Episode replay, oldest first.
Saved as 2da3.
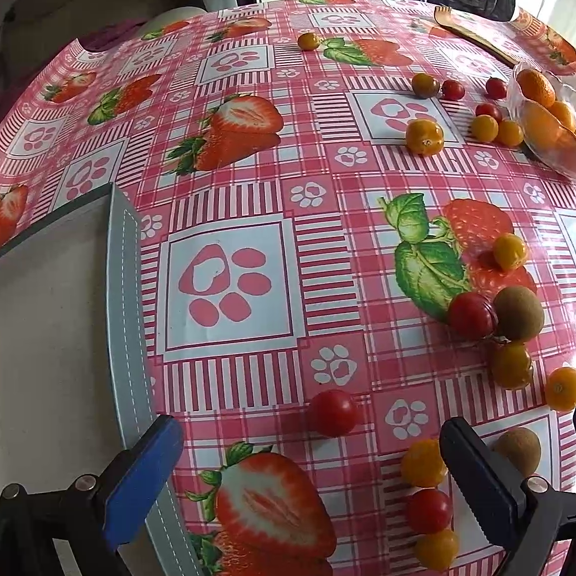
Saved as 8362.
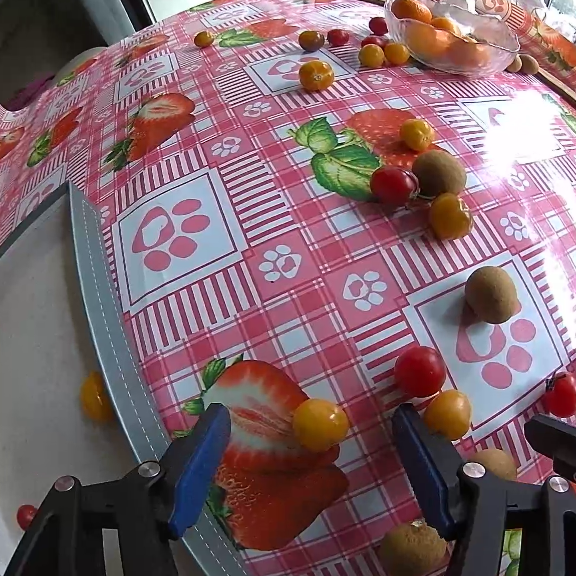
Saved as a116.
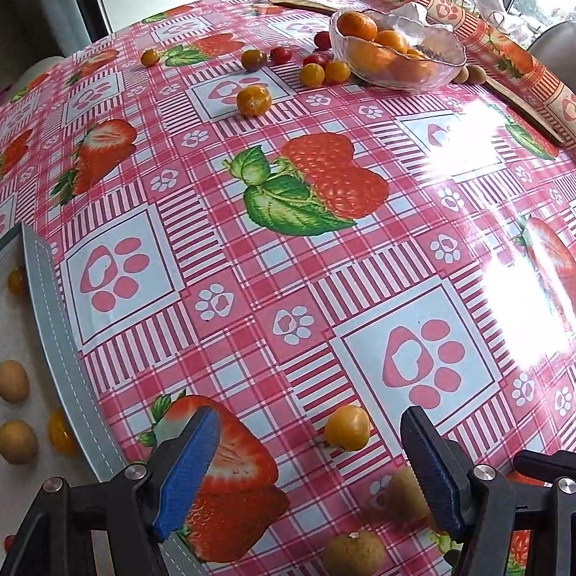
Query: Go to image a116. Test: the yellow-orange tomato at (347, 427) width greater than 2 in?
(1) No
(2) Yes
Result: 1
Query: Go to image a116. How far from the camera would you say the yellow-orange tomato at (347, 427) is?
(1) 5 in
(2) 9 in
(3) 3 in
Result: 1
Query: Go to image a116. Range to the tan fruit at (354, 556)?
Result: 4 in.
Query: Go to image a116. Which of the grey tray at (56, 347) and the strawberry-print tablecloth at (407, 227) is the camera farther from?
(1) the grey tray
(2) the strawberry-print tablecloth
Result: 2
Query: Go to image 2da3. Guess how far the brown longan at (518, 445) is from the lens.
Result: 4 in.
